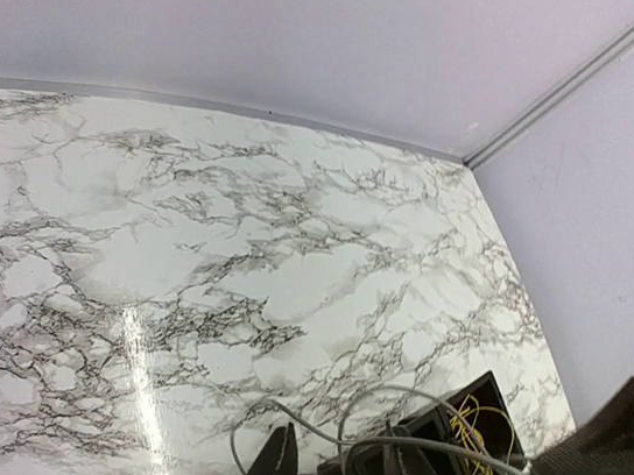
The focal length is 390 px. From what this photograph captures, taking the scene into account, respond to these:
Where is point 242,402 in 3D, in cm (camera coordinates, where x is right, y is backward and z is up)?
(-7.2, -35.1, -15.7)

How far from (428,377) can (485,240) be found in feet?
1.205

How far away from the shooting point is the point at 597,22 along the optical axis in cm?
53.9

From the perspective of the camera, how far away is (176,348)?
13.51 inches

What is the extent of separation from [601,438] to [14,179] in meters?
0.486

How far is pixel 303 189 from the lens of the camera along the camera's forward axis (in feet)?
1.759

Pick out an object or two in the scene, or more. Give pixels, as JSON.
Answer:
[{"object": "grey cable", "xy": [464, 452]}]

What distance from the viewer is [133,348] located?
1.055ft

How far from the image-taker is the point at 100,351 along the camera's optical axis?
0.303 meters

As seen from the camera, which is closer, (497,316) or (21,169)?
(21,169)

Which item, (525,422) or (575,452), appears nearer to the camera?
(575,452)

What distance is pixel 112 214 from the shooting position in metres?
0.370

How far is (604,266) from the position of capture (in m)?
0.648

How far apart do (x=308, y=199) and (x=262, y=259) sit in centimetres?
12.3

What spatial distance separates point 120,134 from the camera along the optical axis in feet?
1.374

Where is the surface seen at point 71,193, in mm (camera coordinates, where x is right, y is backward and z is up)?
(-256, -354, 45)

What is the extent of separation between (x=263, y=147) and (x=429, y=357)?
0.369m

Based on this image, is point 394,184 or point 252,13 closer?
point 252,13
